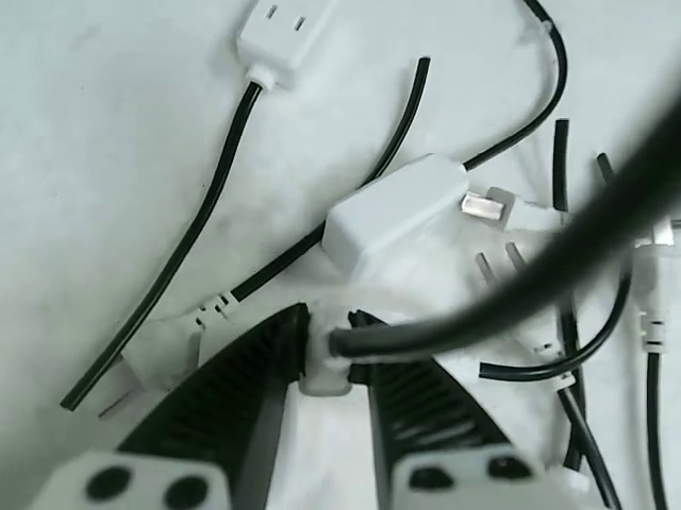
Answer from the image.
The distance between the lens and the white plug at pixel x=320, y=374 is 4.8 in.
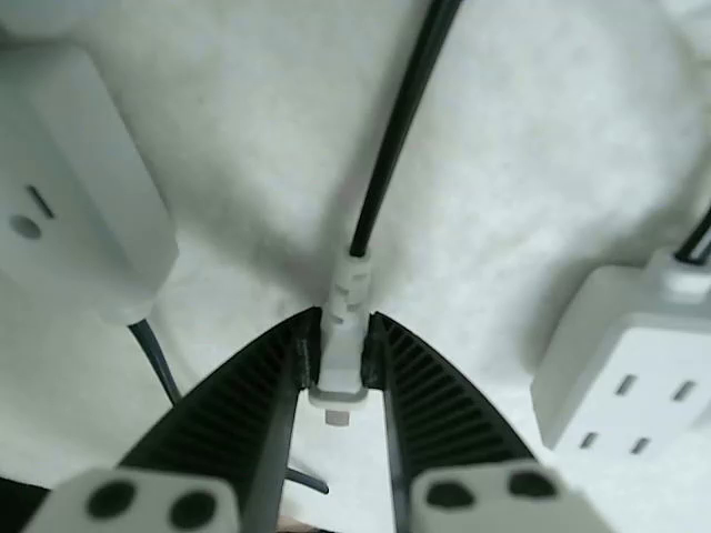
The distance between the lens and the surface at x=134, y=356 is 6.1 in.
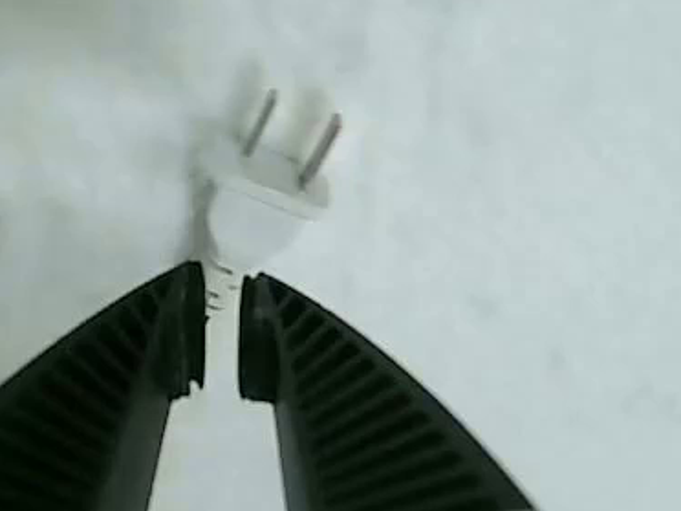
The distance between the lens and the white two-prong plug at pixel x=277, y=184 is 6.5 in.
